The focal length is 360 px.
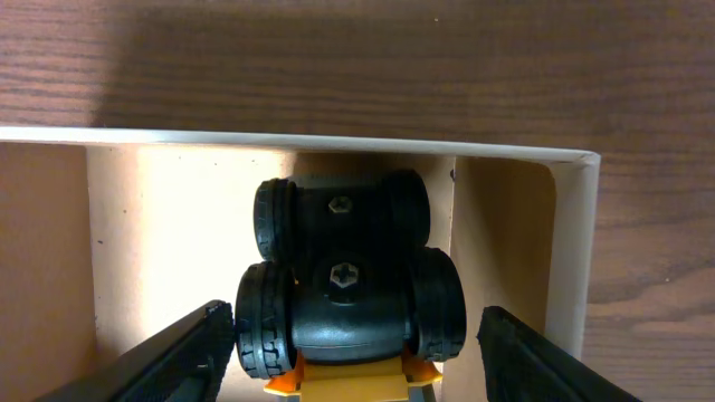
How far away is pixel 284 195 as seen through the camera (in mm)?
118

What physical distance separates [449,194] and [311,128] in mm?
74

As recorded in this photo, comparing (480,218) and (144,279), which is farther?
(144,279)

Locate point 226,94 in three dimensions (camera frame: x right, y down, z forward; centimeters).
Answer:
(-6.1, -5.0, 17.3)

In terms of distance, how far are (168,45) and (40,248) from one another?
10.5 cm

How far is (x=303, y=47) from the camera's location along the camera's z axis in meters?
0.17

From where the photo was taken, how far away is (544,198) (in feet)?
0.29

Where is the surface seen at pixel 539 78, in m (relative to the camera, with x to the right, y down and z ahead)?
(0.088, -0.057, 0.171)

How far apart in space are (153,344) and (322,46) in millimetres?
143

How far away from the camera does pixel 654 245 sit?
7.05 inches

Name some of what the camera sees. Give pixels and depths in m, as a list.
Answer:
- wheeled toy [340, 274]: 0.098 m

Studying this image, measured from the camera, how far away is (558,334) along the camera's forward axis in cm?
8.2

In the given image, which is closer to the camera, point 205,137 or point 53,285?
point 205,137

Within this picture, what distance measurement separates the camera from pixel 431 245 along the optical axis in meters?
0.18

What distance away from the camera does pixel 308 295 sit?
98mm

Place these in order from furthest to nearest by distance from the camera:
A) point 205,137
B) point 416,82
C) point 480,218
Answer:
1. point 416,82
2. point 480,218
3. point 205,137

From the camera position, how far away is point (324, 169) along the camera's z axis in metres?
0.18

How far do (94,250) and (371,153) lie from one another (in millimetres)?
147
